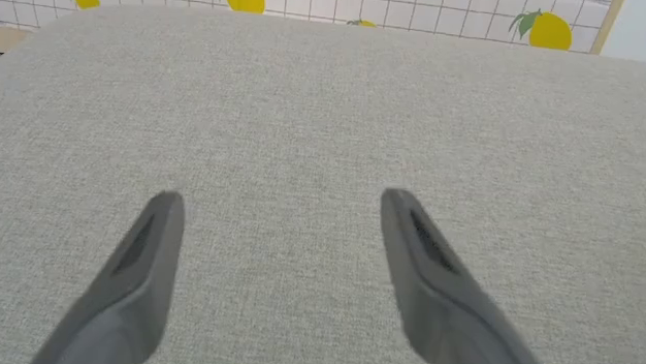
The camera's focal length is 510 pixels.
distance camera the spot at pixel (x=418, y=148)
(in inches) Number only. 12.4
So how far away from us is the spot at pixel (x=141, y=41) in this picture, in inches? Number only. 16.3
The spot at pixel (x=444, y=356) is how far from the camera, in inches? Number only. 3.2
Can you tell how far the spot at pixel (x=157, y=268) is from the camera, in inches? Number only. 3.4
What's the straight distance from the spot at pixel (x=418, y=148) over to the spot at pixel (x=141, y=41), in inches? Number only. 10.0
distance camera the spot at pixel (x=26, y=221)
(in inches) Number only. 9.5
